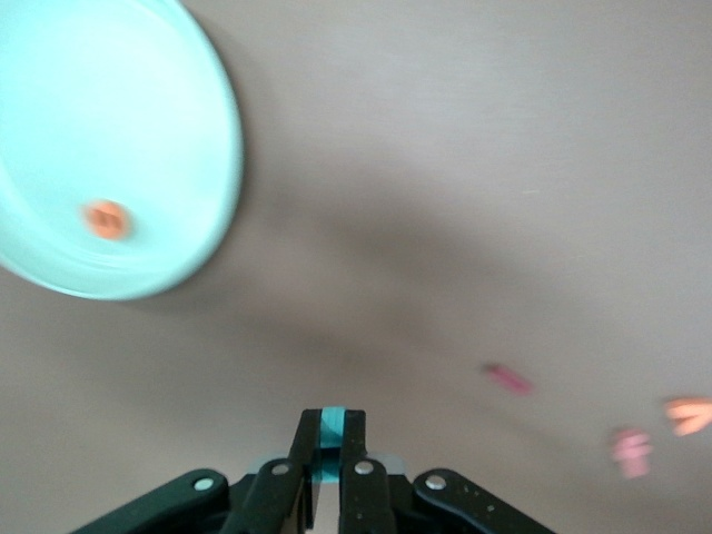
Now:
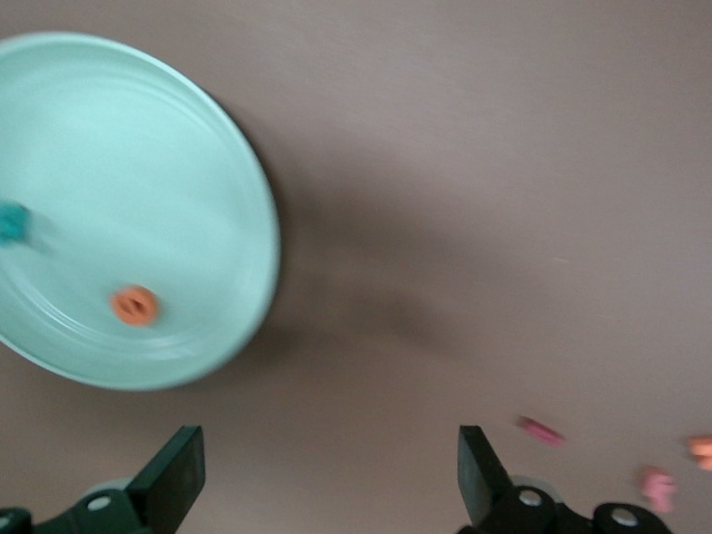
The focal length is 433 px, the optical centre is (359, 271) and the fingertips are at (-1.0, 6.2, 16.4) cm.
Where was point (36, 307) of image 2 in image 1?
[13, 210]
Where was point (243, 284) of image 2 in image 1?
[201, 213]
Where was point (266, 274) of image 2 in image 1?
[220, 209]
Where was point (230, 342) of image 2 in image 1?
[184, 262]
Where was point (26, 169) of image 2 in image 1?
[18, 61]
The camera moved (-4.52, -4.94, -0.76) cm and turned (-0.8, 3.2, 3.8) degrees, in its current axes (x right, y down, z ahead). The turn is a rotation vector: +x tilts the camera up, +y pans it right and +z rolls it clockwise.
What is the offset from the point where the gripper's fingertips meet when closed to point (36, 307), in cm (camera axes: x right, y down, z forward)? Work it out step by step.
Same point in image 1: (13, 210)
Lens distortion: small
With the camera's turn undone = (13, 210) rotated by (0.8, -3.2, -3.8) degrees = (-33, 226)
Shift in y = 226 - 307 = -81 px
Pixels from centre = 226 - 271 = -45 px
Depth = (focal length * move down - pixels from centre * move ahead) / shift = (433 * (-4.94) - (-45) * (-0.76)) / (-81) = (-2139.02 - 34.2) / (-81) = -2173.22 / (-81) = 26.8 cm
Right of the camera: about -20.3 cm
Down from the camera: about 2.2 cm
From the fingertips = (right, down, depth) - fingertips = (-20.3, 2.2, 26.8) - (-1.0, 6.2, 16.4) = (-19.3, -4.0, 10.4) cm
Between the fingers? no
